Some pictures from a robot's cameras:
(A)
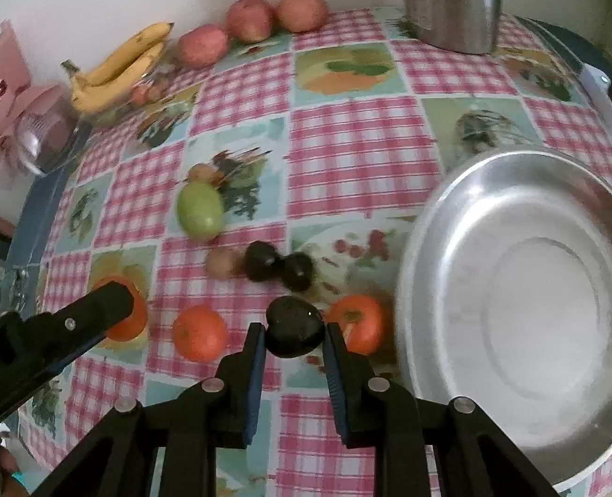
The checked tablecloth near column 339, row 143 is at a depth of 23 cm.
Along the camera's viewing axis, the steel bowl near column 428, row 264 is 16 cm out.
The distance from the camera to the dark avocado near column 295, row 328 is 11 cm.
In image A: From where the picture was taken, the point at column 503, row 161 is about 16 cm away.
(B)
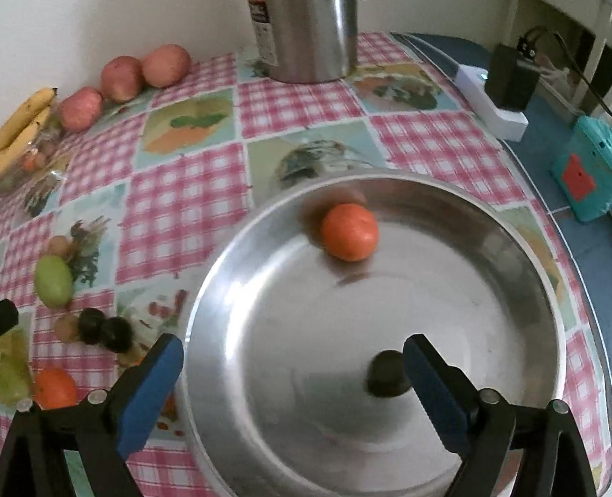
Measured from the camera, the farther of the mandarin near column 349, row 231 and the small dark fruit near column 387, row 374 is the mandarin.
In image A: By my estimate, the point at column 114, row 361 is 21 cm from the camera.
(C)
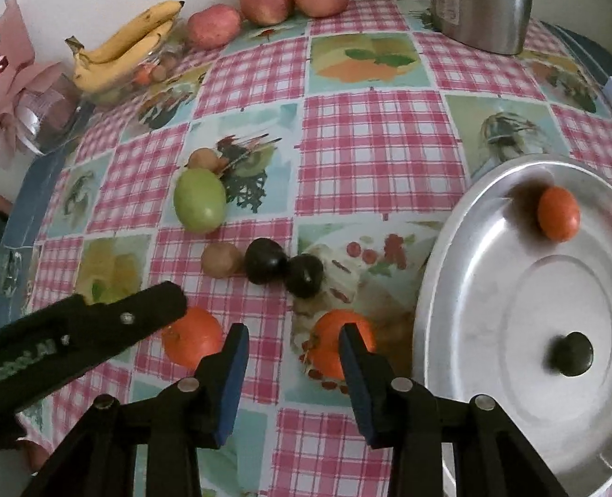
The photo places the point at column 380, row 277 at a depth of 17 cm.
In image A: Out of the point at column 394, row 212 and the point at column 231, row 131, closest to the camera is the point at column 394, row 212.
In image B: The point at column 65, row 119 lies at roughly 29 cm from the camera.
